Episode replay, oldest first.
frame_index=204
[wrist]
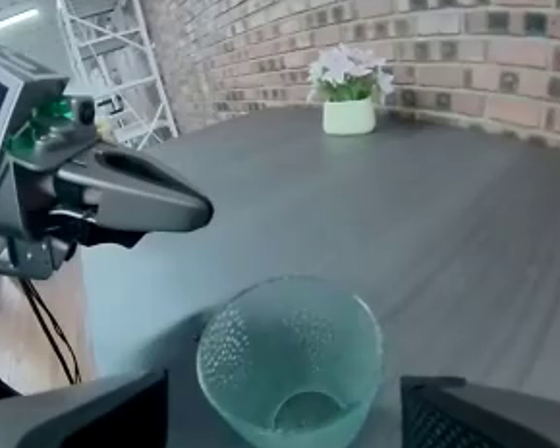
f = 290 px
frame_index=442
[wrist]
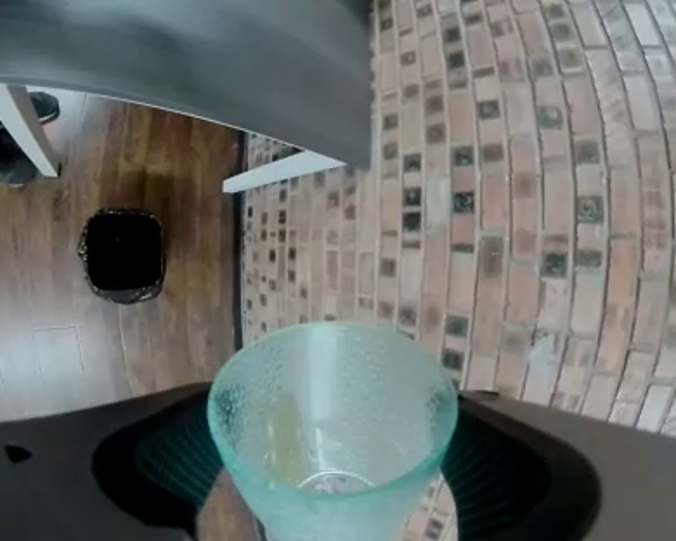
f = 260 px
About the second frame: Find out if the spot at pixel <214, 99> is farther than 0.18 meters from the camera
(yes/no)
yes

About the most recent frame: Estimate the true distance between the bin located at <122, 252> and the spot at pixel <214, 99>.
Estimated: 0.680 meters.

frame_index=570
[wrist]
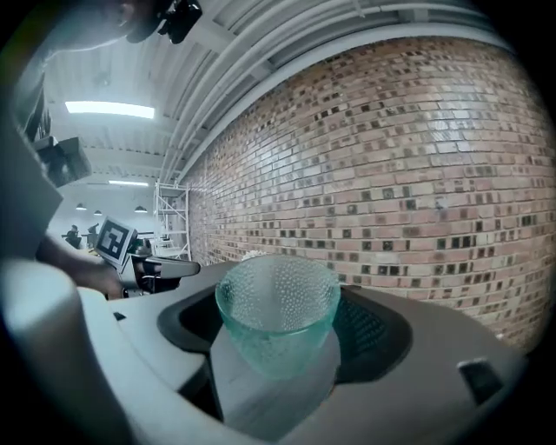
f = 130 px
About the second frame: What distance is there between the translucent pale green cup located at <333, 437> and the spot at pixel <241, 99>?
0.466 meters

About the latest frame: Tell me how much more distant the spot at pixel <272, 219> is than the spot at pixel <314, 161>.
The spot at pixel <272, 219> is farther by 0.207 meters.

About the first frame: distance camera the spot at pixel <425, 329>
It's about 0.208 meters away.

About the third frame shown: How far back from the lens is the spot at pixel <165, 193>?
Roughly 2.211 meters from the viewpoint.

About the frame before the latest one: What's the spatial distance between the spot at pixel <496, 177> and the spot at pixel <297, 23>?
About 0.522 meters.

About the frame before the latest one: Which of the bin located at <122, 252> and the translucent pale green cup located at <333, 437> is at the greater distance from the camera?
That would be the bin.

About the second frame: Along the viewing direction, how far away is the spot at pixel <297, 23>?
About 0.416 meters from the camera.

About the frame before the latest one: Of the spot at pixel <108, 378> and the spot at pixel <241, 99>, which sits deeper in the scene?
The spot at pixel <108, 378> is more distant.

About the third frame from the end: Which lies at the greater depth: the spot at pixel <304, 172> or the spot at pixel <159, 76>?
I think the spot at pixel <159, 76>.

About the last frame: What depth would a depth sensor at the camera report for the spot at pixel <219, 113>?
The camera is 1.644 meters from the spot at pixel <219, 113>.

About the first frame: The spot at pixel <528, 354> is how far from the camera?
It's roughly 0.165 meters from the lens.

